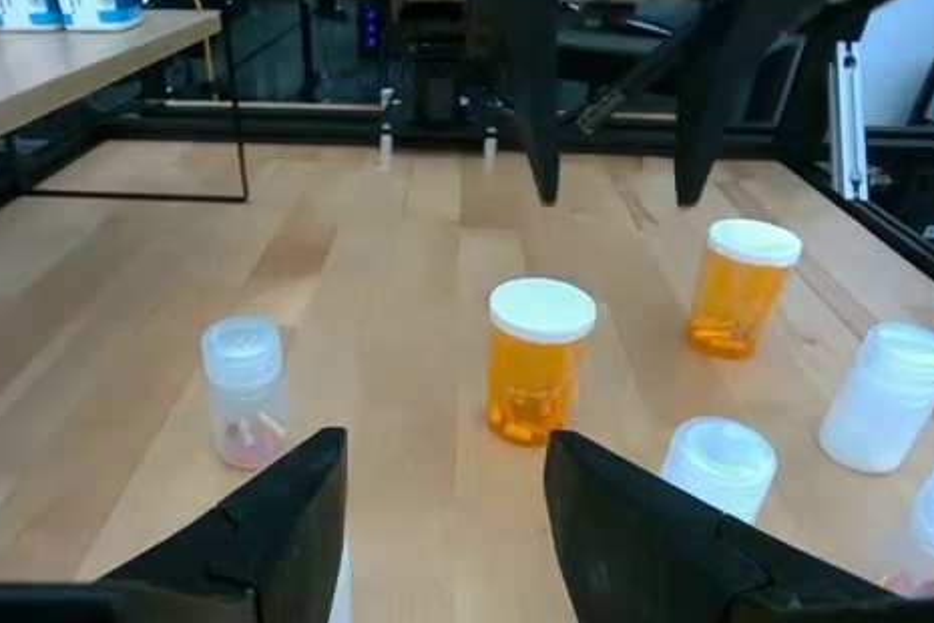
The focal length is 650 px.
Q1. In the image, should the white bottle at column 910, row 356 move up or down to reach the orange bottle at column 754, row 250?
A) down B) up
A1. B

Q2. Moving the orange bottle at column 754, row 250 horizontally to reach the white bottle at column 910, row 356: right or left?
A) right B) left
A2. A

